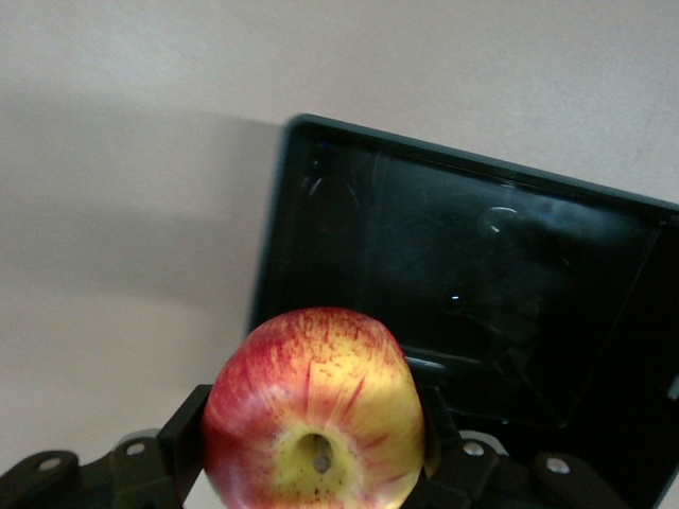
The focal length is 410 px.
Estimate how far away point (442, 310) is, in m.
0.358
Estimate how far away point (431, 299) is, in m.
0.355
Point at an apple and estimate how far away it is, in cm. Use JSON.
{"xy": [312, 423], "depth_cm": 11.4}
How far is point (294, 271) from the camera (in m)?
0.346
